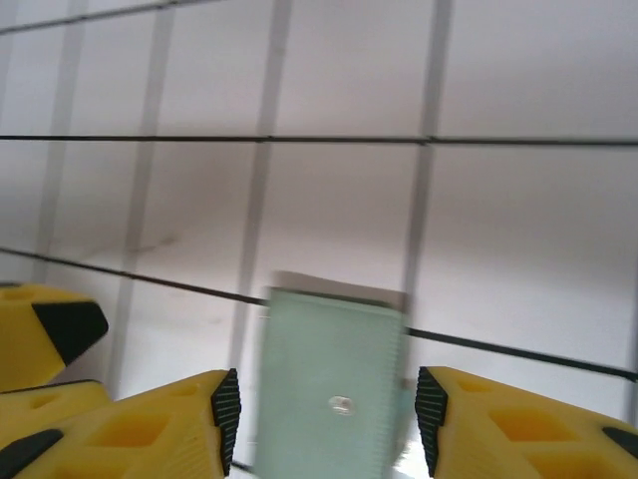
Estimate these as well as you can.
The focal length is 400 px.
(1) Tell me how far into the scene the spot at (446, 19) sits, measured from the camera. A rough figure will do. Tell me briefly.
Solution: Depth: 8 inches.
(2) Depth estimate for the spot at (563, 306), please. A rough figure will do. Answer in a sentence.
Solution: It's 7 inches away.
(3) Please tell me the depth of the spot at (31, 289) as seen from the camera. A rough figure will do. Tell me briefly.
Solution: Somewhere near 7 inches.
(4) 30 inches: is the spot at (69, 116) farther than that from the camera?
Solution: Nope
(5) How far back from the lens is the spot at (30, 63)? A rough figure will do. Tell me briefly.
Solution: About 14 inches from the camera.
